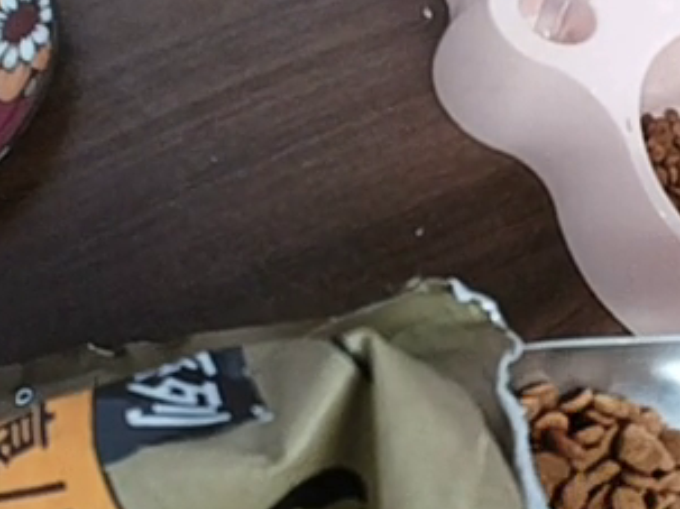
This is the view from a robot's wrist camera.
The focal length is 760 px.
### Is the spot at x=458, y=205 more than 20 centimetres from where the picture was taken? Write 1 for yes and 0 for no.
1

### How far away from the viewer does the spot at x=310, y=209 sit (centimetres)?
30.4

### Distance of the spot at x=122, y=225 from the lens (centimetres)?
29.7

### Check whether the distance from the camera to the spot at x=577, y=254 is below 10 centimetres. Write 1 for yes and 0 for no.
0

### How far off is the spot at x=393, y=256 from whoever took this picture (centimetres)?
30.0

